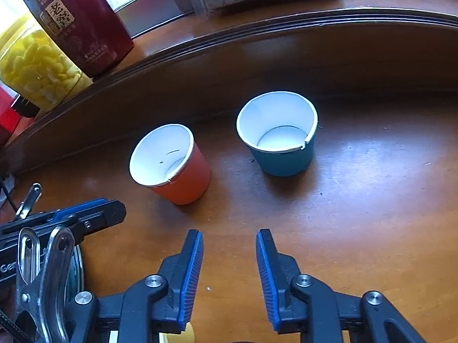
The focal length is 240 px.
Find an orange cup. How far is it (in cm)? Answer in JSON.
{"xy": [167, 163], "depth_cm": 23.6}
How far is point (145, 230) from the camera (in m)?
0.23
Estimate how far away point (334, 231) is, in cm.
16.6
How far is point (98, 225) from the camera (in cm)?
15.1
